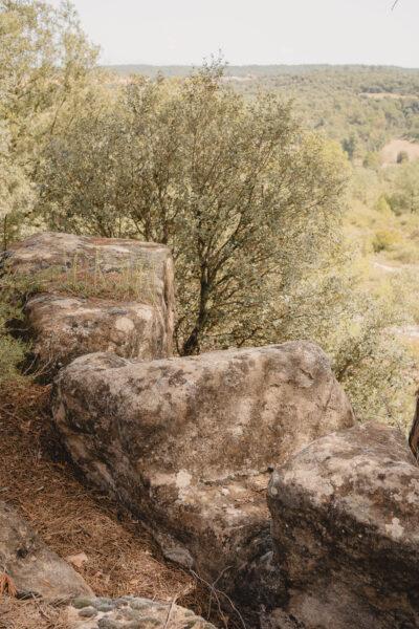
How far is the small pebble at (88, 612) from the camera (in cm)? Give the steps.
Edges: (78, 613), (97, 610)
True span ~ 11.7 cm
Apparent span = sqrt((97 - 78)**2 + (613 - 610)**2) = 19 px
Focal length ~ 520 px
Distance from the camera = focal length * true span / apparent span = 520 * 11.7 / 19 = 320.2 cm
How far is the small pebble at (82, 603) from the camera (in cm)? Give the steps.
Edges: (71, 603), (91, 601)
True span ~ 13.0 cm
Apparent span = sqrt((91 - 71)**2 + (603 - 601)**2) = 20 px
Distance from the camera = focal length * true span / apparent span = 520 * 13.0 / 20 = 338.0 cm
